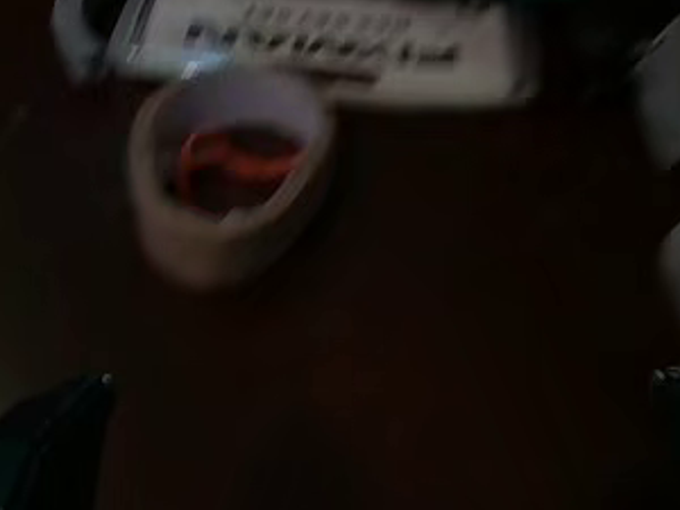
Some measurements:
Operator: What distance separates the tape roll at (230,173) from the spot at (232,388)?
Robot: approximately 6 centimeters
Operator: depth of the tape roll at (230,173)
Robot: approximately 21 centimeters
Operator: What's the range from the camera to the spot at (232,388)?
Robot: approximately 17 centimeters
Operator: If you measured from the camera, would the spot at (198,413) or the spot at (474,130) be closer?
Robot: the spot at (198,413)
Operator: For this image, is the camera closer to the spot at (98,189) or not, when compared with the spot at (517,402)? Reply YES or NO.
Robot: NO
